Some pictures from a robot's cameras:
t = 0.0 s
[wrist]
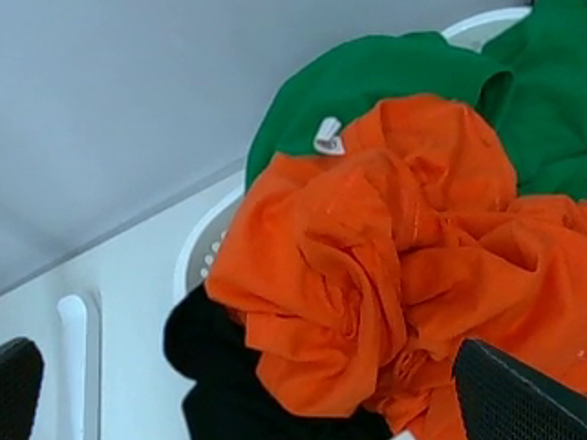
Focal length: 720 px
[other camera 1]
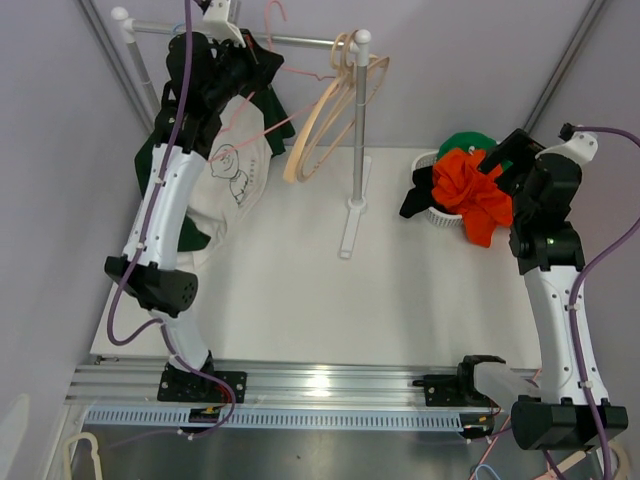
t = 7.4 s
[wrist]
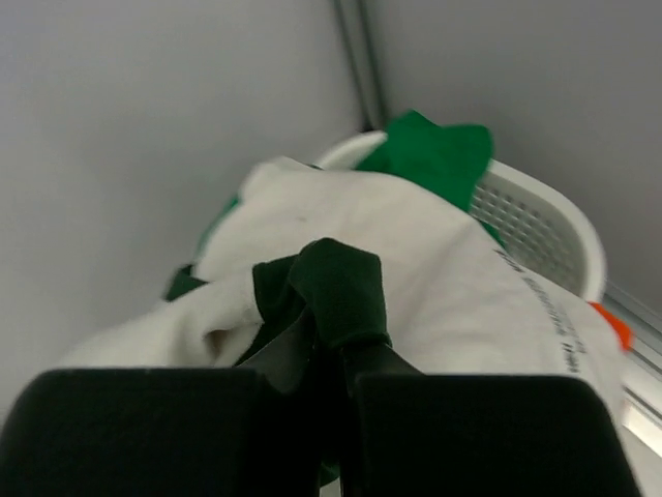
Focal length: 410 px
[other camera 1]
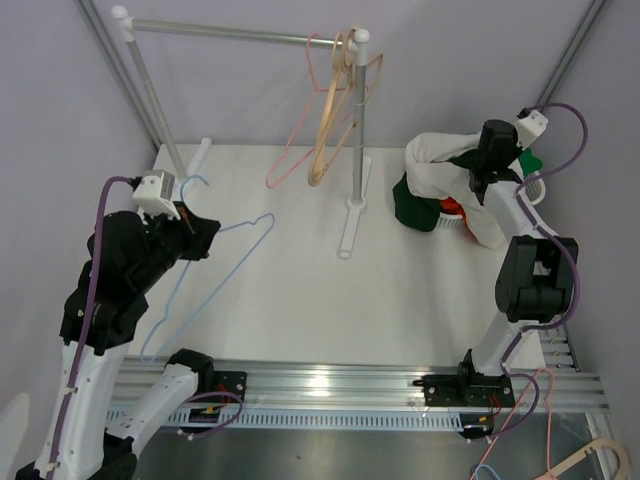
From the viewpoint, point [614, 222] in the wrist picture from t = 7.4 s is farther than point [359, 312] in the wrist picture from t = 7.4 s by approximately 21.4cm.
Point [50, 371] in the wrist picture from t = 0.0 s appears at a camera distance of 64.3cm.
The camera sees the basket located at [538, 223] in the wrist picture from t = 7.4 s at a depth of 31.8cm.
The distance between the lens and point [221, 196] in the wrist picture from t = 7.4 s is 42.3cm.
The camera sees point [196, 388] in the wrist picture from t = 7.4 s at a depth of 3.4cm.
